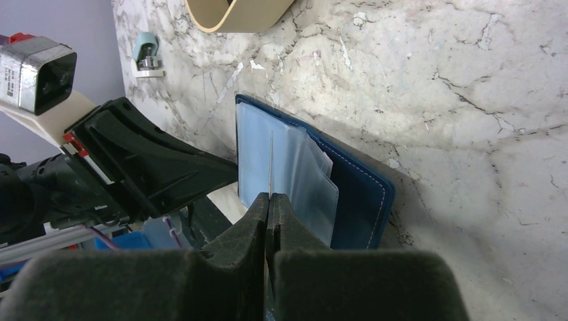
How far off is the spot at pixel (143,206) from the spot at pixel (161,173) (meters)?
roughly 0.036 metres

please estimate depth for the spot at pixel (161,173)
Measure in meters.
roughly 0.246 metres

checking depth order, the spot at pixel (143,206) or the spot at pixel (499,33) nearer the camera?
the spot at pixel (499,33)

